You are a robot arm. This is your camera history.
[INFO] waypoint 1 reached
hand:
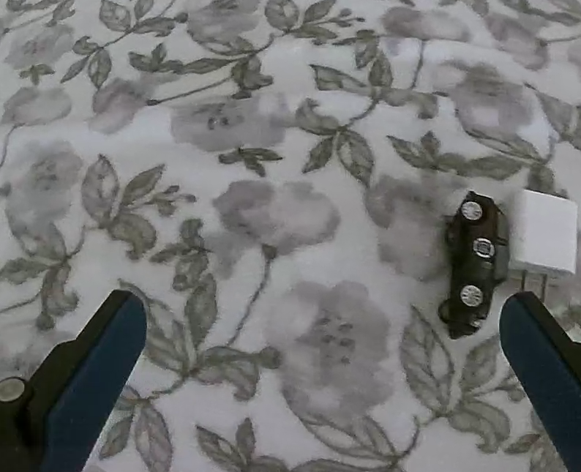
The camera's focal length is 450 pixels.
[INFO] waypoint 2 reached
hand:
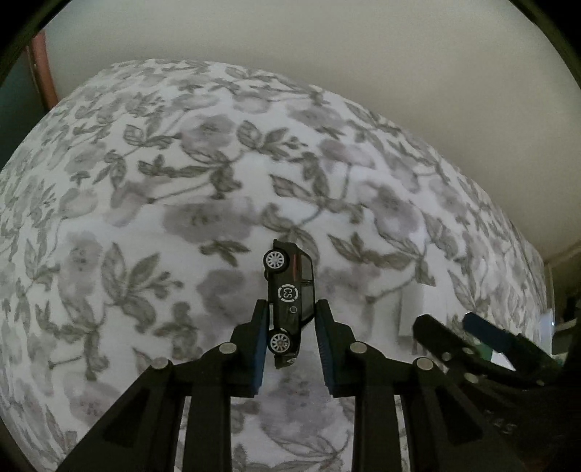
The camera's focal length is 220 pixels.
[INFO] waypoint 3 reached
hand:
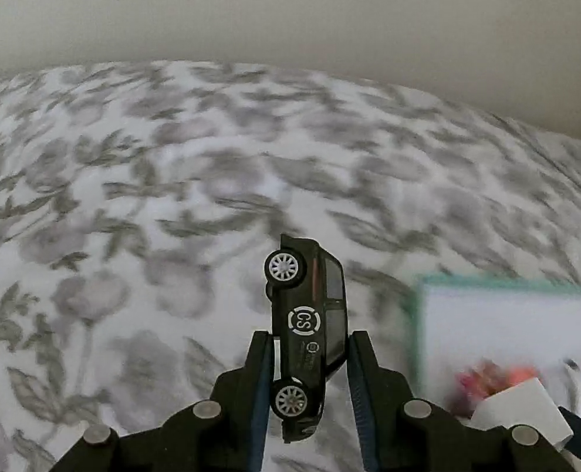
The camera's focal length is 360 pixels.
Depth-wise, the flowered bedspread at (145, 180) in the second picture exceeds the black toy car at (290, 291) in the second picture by 5.0 centimetres.
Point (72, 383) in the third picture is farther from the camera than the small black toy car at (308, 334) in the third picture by 8.2 centimetres.
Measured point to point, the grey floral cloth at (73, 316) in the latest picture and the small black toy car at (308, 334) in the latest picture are 20.4 centimetres apart.
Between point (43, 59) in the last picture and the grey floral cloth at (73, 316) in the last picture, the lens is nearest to the grey floral cloth at (73, 316) in the last picture.
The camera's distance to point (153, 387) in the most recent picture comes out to 21.3 centimetres.
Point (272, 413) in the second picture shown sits 12.3 centimetres from the camera.
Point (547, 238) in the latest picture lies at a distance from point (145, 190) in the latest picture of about 39.1 centimetres.
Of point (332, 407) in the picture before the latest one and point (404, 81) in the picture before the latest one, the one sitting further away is point (404, 81) in the picture before the latest one.
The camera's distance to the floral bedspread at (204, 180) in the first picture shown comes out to 25.8 centimetres.
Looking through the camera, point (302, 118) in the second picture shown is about 24.0 centimetres away.
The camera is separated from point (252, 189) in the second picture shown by 18.6 centimetres.
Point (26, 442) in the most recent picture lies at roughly 17.4 centimetres from the camera.
